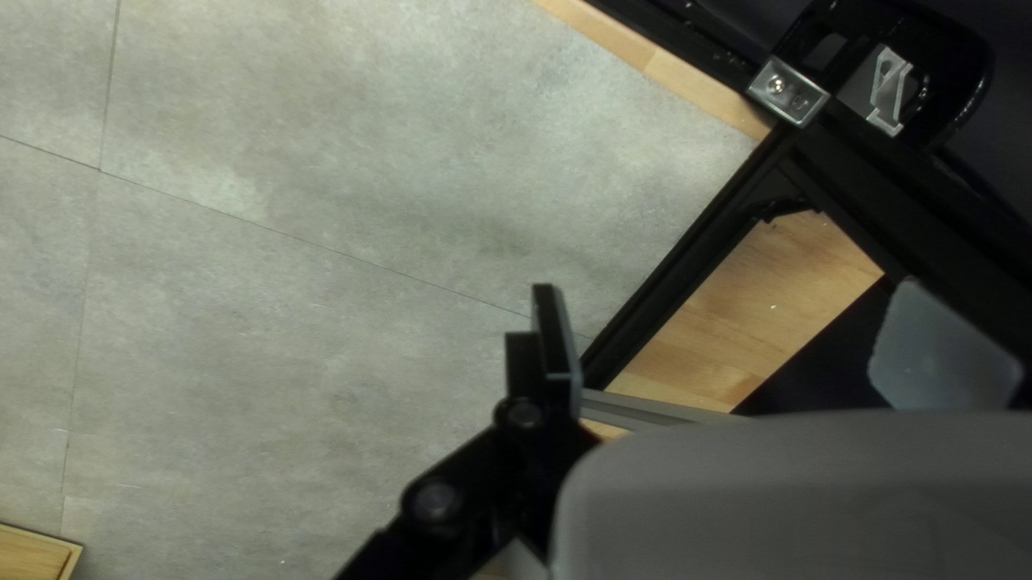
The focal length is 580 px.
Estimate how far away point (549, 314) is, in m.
0.131
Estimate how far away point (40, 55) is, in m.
0.257
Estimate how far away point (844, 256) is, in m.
0.379
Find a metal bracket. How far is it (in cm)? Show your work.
Pixel: (782, 89)
Edge pixels: (758, 72), (817, 113)
Size in pixels = sqrt((817 - 758)^2 + (113 - 72)^2) = 72 px
Actual size: about 3.6 cm
Depth = focal length * actual size / size in pixels = 580 * 3.6 / 72 = 29.0 cm
